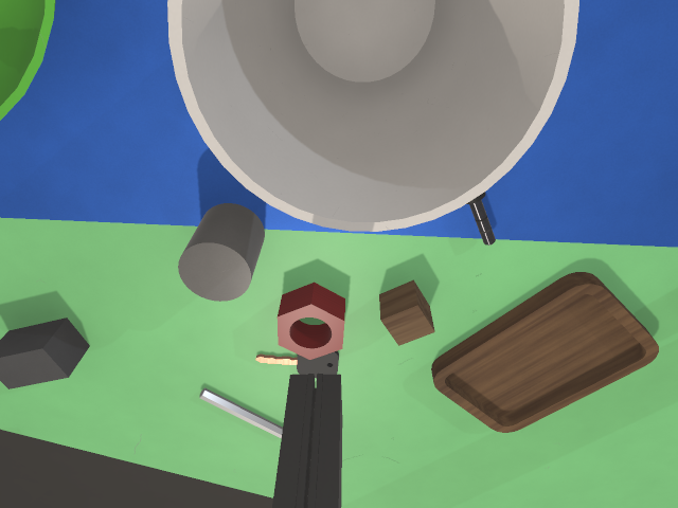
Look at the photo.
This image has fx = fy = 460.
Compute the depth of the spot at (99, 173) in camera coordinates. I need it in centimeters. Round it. Around 24 cm.
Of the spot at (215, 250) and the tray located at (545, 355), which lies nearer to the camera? The spot at (215, 250) is closest.
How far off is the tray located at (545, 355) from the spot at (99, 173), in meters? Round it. About 0.28 m.
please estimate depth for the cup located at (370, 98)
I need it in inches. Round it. Its depth is about 7 in.
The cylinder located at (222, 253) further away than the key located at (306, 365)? Nope
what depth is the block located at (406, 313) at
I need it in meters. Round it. It's roughly 0.25 m from the lens.
